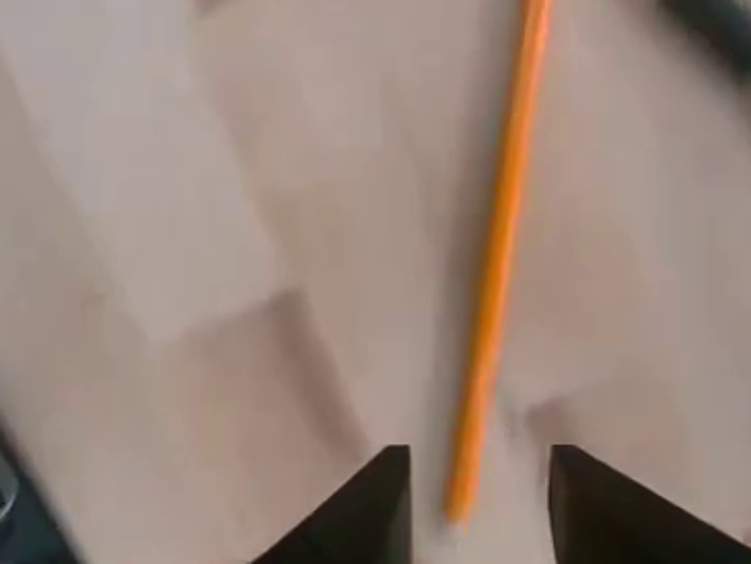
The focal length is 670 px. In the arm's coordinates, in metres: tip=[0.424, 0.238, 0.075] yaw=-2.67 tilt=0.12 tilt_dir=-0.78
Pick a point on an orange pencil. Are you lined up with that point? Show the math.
Orange pencil: pixel (498, 243)
Where the gripper would land: (477, 358)
Error right in the image ≈ 0.004 m
Error up in the image ≈ 0.030 m
Image right, in the arm's axes = (cos(yaw), sin(yaw)) = (cos(-2.67), sin(-2.67)) = (-0.891, -0.454)
Image up, in the arm's axes = (-sin(yaw), cos(yaw)) = (0.454, -0.891)
Move = error right × image right + error up × image up = 0.004 × (-0.891, -0.454) + 0.030 × (0.454, -0.891) = (0.010, -0.029) m
New position = tip + move = (0.424, 0.238) + (0.010, -0.029) = (0.434, 0.209) m
Length of the move = √(0.010² + (-0.029)²) = 0.031 m
Lined up (within 0.02 m)? 0.031 ≥ 0.02, so no
